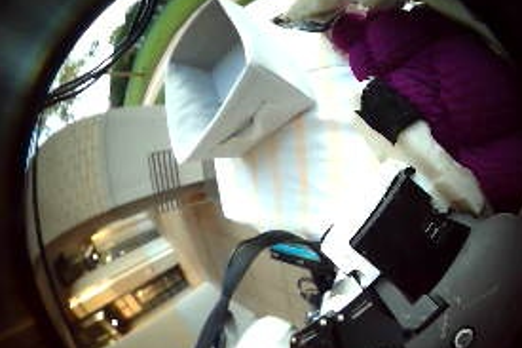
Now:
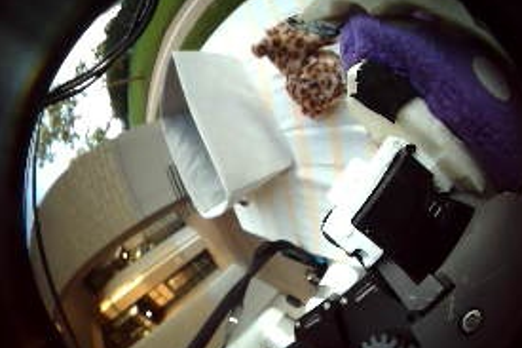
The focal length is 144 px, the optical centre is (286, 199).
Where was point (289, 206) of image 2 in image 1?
[300, 162]
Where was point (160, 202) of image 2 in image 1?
[135, 193]
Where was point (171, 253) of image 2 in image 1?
[142, 263]
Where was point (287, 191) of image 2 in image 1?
[301, 140]
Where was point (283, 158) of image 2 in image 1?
[306, 89]
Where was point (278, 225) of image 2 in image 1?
[278, 198]
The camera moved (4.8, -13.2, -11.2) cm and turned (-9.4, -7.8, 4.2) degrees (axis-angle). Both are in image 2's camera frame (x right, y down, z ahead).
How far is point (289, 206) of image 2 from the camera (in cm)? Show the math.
Match in image 1: (300, 162)
Lens distortion: small
Without the rotation = (300, 162) rotated by (9.4, 7.8, -4.2) degrees = (318, 132)
Parallax in y = 132 - 206 = -74 px
Pixels from centre = 132 - 199 = -67 px
Depth = (focal length × move down - pixels from centre × move ahead) / parallax = (144 × (-13.2) - (-67) × (-11.2)) / (-74) = (-1900.8 - 750.4) / (-74) = -2651.2 / (-74) = 35.8 cm
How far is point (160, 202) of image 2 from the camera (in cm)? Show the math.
Match in image 1: (135, 193)
Lens distortion: too large to triangulate
Depth by eye ≈ 103.0 cm
